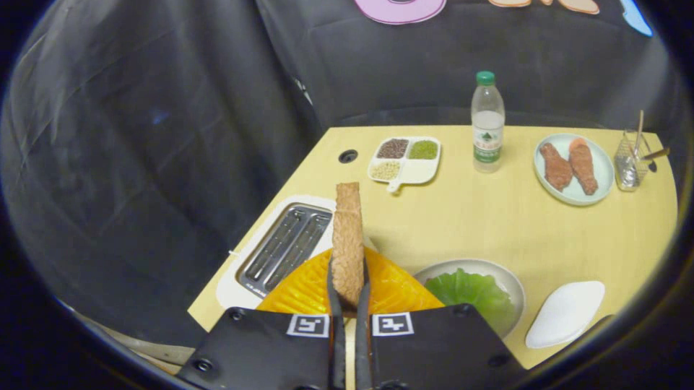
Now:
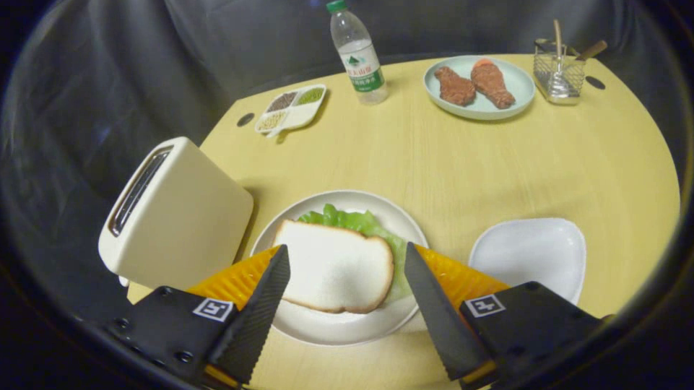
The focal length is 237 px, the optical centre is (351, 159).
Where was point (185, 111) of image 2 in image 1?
[276, 131]
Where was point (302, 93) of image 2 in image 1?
[413, 143]
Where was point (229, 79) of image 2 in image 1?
[325, 104]
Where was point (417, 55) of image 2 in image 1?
[518, 116]
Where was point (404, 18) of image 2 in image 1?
[513, 76]
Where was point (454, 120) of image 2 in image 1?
[552, 200]
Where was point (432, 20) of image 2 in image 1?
[537, 82]
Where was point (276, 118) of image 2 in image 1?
[391, 168]
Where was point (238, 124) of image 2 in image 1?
[340, 159]
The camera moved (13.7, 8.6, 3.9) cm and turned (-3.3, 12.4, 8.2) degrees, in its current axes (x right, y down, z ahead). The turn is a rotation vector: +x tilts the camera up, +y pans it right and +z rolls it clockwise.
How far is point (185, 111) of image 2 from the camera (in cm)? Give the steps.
Match in image 1: (276, 131)
Lens distortion: too large to triangulate
Depth ≈ 65.5 cm
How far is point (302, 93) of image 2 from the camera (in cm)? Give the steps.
Match in image 1: (413, 143)
Lens distortion: too large to triangulate
Depth ≈ 54.1 cm
